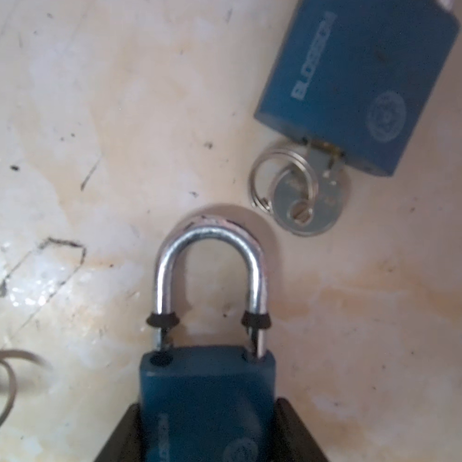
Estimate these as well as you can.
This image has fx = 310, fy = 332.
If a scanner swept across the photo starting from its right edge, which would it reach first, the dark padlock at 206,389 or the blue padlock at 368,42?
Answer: the blue padlock
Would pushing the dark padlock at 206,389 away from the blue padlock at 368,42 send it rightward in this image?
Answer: no
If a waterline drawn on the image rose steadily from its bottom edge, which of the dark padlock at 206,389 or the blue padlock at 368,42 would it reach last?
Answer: the blue padlock
